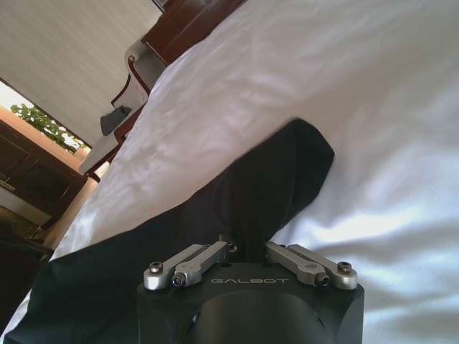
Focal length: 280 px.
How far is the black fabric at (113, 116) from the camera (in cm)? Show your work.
Real span ≈ 44.4 cm
Edge pixels: (101, 129), (124, 106)
Span in the image = √((124 − 101)² + (129 − 106)²) = 33 px
Depth = focal length × real span ÷ span in the image = 280 × 44.4 ÷ 33 = 376.7 cm
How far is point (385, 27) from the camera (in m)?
0.351
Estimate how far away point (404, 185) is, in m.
0.188
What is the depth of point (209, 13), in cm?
268.1
